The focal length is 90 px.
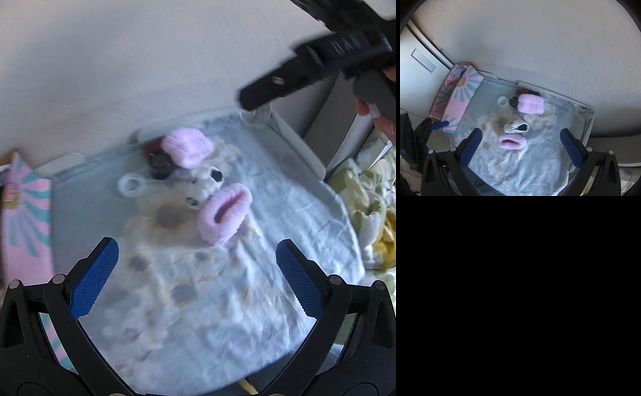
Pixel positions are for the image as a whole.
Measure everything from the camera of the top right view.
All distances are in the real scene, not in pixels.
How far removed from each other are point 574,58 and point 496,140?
1.048ft

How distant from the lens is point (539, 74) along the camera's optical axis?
227 millimetres

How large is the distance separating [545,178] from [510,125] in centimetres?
20.9

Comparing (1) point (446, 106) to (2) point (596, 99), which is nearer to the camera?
(2) point (596, 99)

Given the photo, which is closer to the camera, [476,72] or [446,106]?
[446,106]

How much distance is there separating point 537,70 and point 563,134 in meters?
0.17

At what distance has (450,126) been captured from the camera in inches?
12.22

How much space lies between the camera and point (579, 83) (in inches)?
6.84

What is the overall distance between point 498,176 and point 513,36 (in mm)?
402

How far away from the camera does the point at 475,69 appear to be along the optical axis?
0.35 metres

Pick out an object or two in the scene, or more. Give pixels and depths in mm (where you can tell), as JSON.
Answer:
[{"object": "wall", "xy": [535, 45], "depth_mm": 143}, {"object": "clear ring", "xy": [502, 101]}, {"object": "flowered cloth", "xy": [535, 158], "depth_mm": 244}, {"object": "white-and-black scrunchie", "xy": [516, 127], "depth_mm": 251}]

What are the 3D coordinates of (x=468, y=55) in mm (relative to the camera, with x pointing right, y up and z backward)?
(-197, 175, -280)

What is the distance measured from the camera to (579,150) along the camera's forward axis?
60 millimetres

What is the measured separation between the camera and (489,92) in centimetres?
36.9

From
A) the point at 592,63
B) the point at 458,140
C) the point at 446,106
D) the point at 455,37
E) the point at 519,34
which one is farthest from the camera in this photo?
the point at 458,140

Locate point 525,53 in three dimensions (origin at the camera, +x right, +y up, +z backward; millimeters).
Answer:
(10, 101, -177)

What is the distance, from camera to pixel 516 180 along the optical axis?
226 mm

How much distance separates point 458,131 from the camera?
13.45 inches
